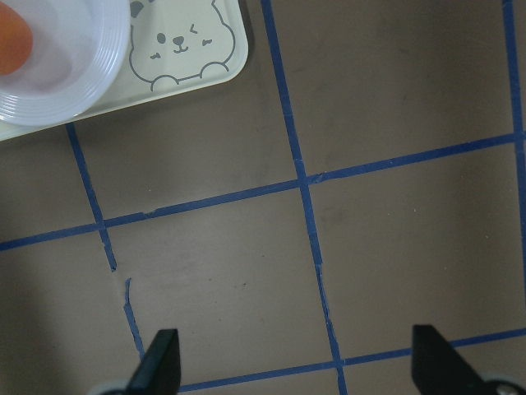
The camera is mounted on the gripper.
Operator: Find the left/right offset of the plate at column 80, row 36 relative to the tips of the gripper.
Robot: left: 20.8 centimetres
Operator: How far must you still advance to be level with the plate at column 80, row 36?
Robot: 26.8 centimetres
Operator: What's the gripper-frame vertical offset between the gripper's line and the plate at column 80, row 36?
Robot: up: 20.0 centimetres
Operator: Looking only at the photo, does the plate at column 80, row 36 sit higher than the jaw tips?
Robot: yes
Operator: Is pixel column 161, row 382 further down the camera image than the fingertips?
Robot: yes
